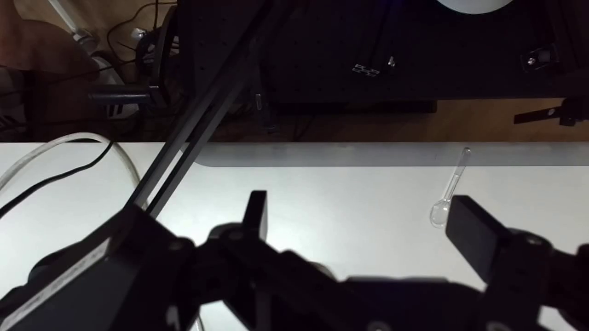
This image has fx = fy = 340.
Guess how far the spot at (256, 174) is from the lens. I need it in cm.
48.8
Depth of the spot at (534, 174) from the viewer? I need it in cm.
49.6
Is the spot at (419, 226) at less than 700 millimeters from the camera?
Yes
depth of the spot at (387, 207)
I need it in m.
0.491
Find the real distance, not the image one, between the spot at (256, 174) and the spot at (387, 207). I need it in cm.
19.5
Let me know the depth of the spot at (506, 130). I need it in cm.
118.1
